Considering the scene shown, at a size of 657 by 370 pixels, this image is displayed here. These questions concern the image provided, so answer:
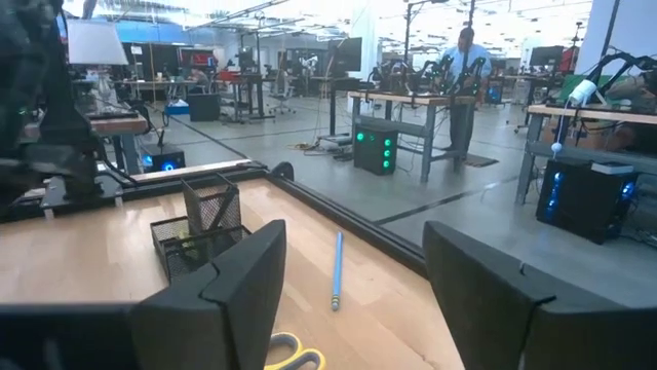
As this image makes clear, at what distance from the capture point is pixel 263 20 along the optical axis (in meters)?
4.867

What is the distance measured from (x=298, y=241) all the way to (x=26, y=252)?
400mm

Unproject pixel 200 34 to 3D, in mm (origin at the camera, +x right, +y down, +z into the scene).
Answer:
(-1810, -2146, 4722)

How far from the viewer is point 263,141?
4.653 meters

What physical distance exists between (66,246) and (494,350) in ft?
2.014

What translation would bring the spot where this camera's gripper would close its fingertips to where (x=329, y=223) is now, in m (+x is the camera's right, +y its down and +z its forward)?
(-0.007, 0.050, 0.475)

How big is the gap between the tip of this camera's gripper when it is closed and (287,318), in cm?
28.4

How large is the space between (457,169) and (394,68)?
135.9cm

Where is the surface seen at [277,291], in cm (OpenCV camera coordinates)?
(-1.4, 2.9, 9.1)

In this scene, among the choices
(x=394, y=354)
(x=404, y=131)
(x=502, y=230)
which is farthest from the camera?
(x=404, y=131)

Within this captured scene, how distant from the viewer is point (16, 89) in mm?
327

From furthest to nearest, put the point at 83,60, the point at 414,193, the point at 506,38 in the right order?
the point at 506,38, the point at 414,193, the point at 83,60

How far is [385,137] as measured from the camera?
3.422m

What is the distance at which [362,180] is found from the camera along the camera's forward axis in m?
3.422

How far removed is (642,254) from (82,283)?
290.4 cm

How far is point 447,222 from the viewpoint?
2532 mm

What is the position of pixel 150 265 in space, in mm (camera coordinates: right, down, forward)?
(-244, 112, 455)

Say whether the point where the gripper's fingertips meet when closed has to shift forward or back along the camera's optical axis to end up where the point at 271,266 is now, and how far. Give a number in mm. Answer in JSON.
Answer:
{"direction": "back", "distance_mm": 28}

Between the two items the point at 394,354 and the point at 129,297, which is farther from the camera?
the point at 129,297

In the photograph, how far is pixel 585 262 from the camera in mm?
2024

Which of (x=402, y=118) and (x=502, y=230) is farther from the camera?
(x=402, y=118)

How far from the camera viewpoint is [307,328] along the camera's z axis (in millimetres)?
345

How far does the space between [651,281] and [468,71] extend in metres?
2.274

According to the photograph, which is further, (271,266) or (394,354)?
(394,354)

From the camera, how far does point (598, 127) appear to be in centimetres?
254.2

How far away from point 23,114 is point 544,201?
3.025 m

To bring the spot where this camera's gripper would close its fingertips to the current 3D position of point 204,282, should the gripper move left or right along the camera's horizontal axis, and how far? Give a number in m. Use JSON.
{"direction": "left", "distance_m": 0.034}
